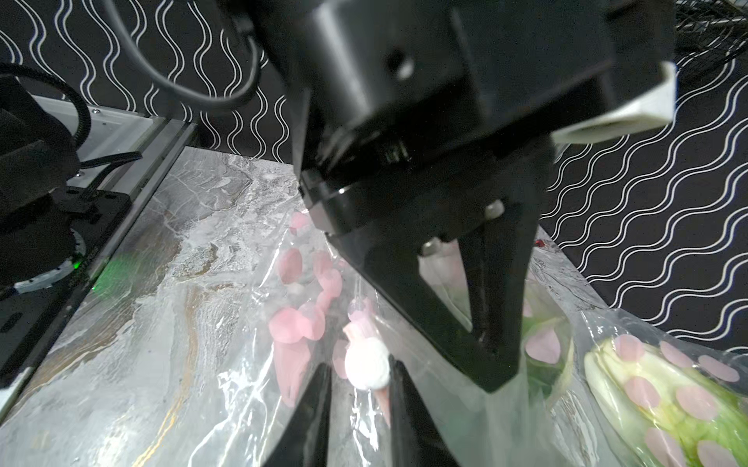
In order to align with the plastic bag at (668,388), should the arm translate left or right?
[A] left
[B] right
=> B
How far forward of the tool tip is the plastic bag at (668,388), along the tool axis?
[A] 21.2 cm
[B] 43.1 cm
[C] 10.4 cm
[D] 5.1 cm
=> C
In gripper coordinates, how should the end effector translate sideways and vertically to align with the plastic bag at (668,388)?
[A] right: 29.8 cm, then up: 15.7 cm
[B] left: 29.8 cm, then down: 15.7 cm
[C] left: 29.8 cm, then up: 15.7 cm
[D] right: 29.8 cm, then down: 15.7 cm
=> D
